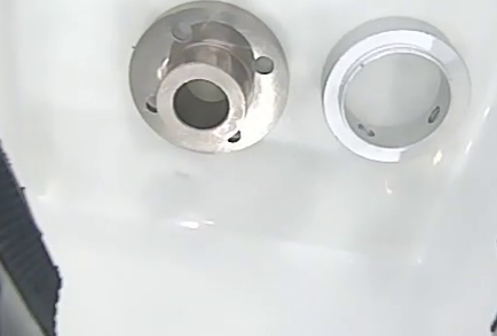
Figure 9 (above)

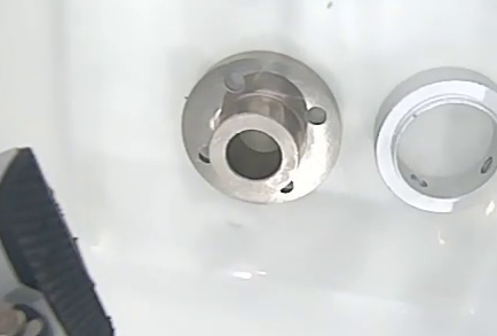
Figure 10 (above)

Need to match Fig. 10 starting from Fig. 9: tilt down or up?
up
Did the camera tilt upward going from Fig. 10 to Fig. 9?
no
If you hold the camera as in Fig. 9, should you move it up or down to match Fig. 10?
up
